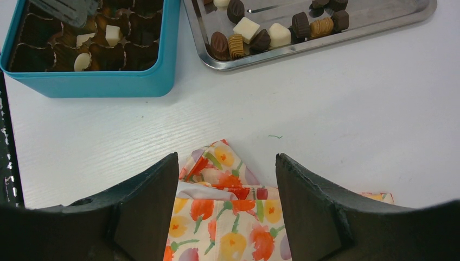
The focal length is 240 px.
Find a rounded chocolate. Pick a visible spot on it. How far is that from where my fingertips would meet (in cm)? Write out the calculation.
Where the fingertips would meet: at (226, 158), depth: about 15.0 cm
Rounded chocolate: at (237, 13), depth: about 32.8 cm
Forward = object depth - fingertip depth = 32.8 - 15.0 = 17.8 cm
Right of the fingertips: about 1.3 cm
Down from the fingertips: about -18.3 cm
Straight-line distance = sqrt(forward^2 + right^2 + down^2) = sqrt(17.8^2 + 1.3^2 + (-18.3)^2) = 25.6 cm
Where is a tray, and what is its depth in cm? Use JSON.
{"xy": [377, 16], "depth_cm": 33.8}
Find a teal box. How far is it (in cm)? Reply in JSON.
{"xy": [149, 82], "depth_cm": 27.2}
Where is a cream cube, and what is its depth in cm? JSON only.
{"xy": [246, 28], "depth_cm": 31.5}
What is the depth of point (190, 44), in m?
0.332
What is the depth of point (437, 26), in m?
0.333
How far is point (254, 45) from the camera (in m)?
0.311
